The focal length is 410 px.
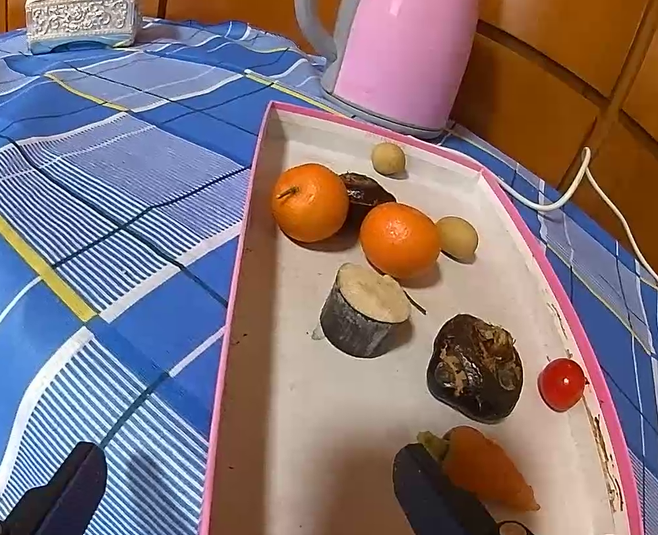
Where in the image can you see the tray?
[232, 374]

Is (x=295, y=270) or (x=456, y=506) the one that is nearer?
(x=456, y=506)

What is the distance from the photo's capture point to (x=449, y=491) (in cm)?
8.4

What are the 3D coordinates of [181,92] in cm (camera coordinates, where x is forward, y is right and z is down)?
(34.5, -13.1, -17.3)

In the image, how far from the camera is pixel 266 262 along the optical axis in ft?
0.617

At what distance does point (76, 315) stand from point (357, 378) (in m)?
0.115

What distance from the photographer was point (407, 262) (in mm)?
194

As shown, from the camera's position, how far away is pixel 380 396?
15.3 cm

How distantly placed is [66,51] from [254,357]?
546 mm

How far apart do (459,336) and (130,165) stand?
209mm

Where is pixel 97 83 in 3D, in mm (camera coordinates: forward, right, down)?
(337, -222, -201)

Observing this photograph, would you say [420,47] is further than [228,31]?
No

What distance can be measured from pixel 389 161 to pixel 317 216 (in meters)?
0.131

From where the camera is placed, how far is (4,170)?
0.185 meters

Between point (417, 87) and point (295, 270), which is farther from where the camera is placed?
point (417, 87)

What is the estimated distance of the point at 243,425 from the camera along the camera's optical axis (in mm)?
125

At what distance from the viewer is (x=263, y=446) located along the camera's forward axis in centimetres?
12.2

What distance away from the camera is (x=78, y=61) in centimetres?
39.1
